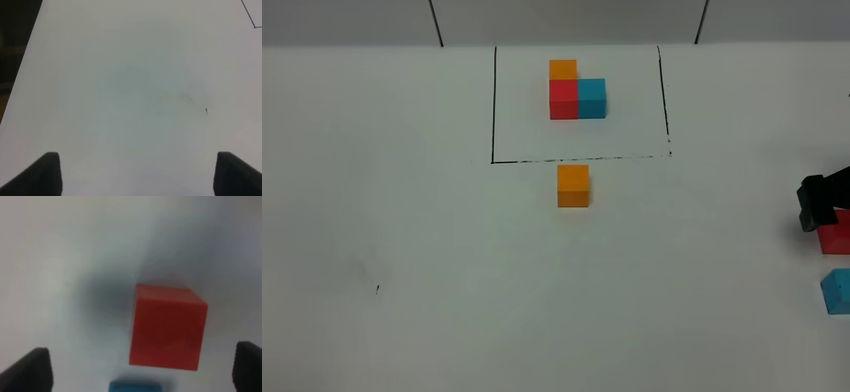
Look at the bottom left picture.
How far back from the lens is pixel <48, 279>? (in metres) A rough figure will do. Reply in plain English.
Close to 0.16 meters.

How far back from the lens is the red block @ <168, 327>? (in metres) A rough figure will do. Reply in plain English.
Close to 0.13 meters.

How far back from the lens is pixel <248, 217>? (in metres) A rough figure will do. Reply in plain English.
Close to 0.15 meters.

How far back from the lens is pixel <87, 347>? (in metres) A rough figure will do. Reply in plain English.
Close to 0.17 meters.

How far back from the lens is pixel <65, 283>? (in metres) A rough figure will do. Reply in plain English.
Close to 0.16 meters.

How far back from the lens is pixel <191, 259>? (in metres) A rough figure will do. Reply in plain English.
Close to 0.16 meters.

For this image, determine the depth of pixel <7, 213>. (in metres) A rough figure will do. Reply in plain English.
I'd say 0.15 meters.

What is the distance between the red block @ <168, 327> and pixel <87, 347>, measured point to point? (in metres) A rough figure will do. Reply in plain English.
Just about 0.06 meters.

